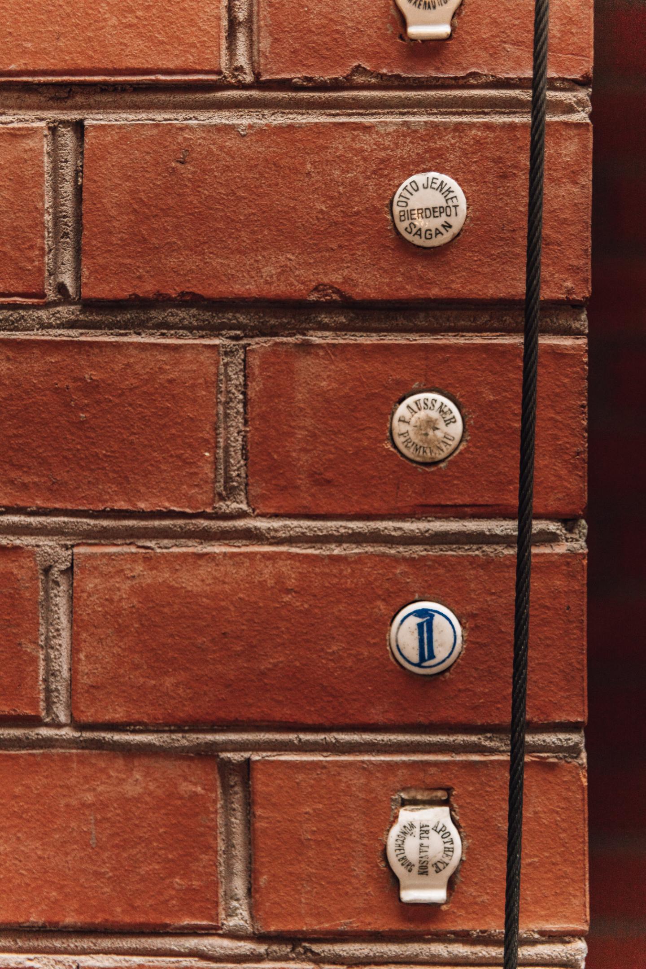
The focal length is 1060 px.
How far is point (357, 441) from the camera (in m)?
0.52
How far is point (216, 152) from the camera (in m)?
0.52
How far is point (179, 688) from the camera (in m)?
0.52
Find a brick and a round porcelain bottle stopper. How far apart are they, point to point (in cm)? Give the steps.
Brick: pixel (320, 606), depth ≈ 51.8 cm
Round porcelain bottle stopper: pixel (423, 853), depth ≈ 51.3 cm
Gap in the image plane ≈ 13.0 cm
Depth gap = 51.8 - 51.3 = 0.5 cm
Total distance = sqrt(gap in the image plane^2 + depth gap^2) = sqrt(13.0^2 + 0.5^2) = 13.0 cm
